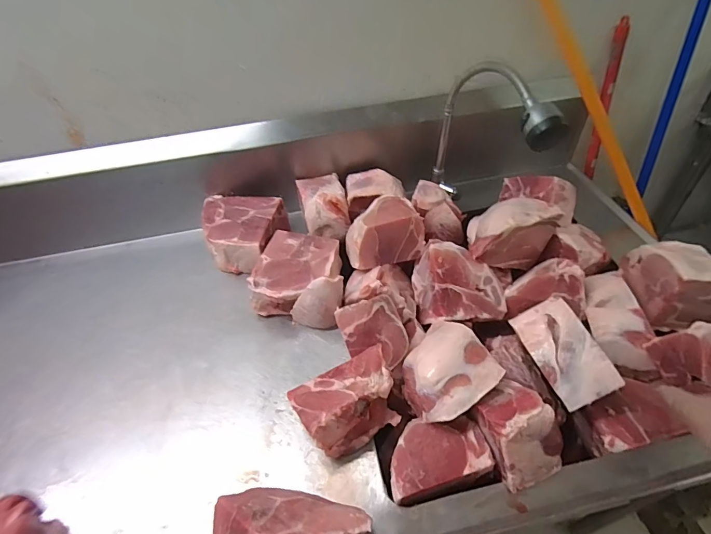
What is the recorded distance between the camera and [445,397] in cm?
50.2

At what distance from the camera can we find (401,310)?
661mm

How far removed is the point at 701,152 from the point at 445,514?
1121 mm

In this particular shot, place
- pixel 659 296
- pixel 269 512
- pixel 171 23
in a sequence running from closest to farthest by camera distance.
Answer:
pixel 269 512 < pixel 659 296 < pixel 171 23

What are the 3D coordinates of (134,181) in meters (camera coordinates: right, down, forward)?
(-0.457, -0.176, 0.816)

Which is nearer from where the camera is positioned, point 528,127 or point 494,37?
point 528,127

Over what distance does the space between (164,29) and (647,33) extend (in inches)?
36.60

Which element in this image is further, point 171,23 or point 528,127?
point 171,23

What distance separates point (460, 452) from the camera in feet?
1.69

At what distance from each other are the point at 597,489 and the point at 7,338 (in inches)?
39.23

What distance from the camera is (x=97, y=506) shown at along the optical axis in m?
0.52

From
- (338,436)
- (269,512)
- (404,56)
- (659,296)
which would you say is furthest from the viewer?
(404,56)

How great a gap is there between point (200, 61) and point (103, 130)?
0.21 meters

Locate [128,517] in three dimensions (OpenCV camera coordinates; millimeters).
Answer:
(-288, 318, 503)

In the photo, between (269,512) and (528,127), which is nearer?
(269,512)

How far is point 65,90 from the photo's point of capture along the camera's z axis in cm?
64.1

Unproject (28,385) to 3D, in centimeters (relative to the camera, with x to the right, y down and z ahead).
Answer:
(-53.7, 19.4, 64.9)

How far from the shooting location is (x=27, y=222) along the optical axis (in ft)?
2.61

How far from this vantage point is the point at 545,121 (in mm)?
497

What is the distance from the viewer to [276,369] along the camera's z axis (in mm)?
632

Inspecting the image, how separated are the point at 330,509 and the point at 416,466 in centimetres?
13.4

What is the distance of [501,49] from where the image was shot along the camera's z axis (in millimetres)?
843

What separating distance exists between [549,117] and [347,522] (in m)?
0.53
